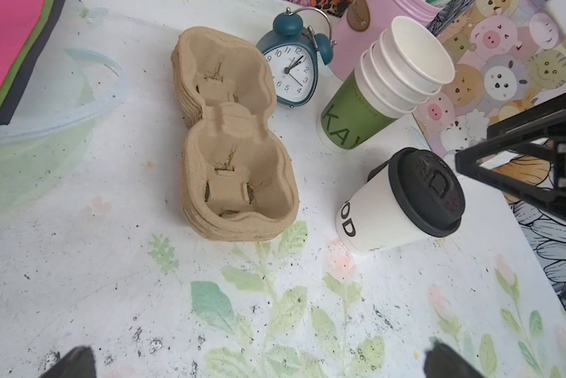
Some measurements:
**If the image were displayed upside down on a monitor, which of the alarm clock or the brown pulp cup carrier would a viewer see further up the screen?**
the brown pulp cup carrier

**Suppose the photo is turned upside down. Does the alarm clock end up nearer the bottom than the brown pulp cup carrier?**
yes

